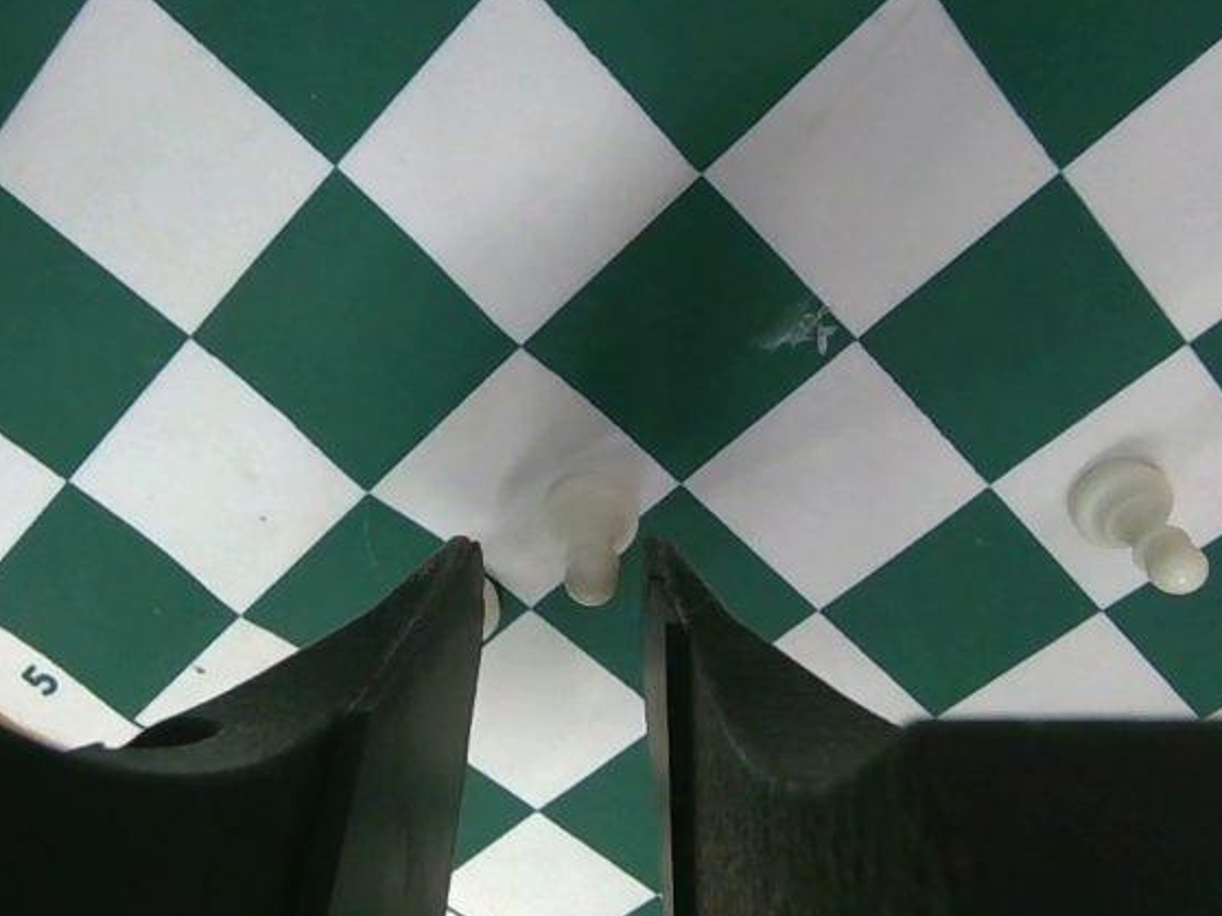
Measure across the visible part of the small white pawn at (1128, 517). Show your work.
True span ~ 2.3 cm
Endpoints: (1102, 464), (1166, 592)
Span in pixels = sqrt((1166 - 1102)**2 + (592 - 464)**2) = 143 px
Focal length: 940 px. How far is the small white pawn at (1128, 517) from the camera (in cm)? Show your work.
Depth = focal length * true span / span in pixels = 940 * 2.3 / 143 = 15.1 cm
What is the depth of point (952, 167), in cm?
13.3
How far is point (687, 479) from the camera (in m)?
0.158
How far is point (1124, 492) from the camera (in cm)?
15.2
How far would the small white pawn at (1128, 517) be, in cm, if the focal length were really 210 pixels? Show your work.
Depth = focal length * true span / span in pixels = 210 * 2.3 / 143 = 3.4 cm
